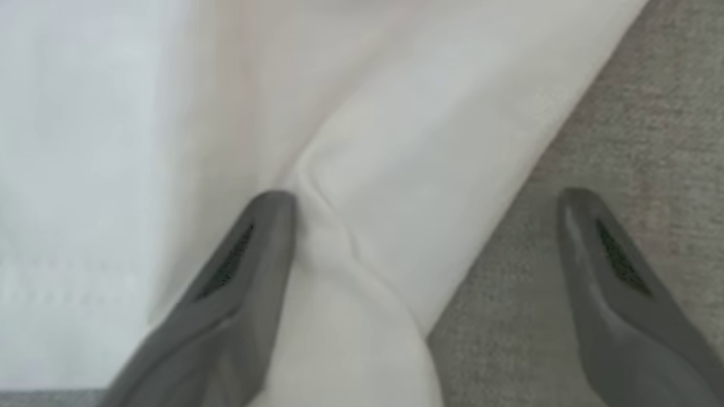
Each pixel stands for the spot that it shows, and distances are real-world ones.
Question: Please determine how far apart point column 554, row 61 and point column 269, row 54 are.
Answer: about 4.2 cm

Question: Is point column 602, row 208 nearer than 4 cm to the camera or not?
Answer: no

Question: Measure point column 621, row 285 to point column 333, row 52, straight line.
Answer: about 5.2 cm

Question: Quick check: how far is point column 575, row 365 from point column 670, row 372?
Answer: about 2.6 cm

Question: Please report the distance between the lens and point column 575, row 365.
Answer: about 9.5 cm

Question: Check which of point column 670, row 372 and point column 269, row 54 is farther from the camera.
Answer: point column 269, row 54

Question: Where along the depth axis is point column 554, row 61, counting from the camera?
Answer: about 9.2 cm

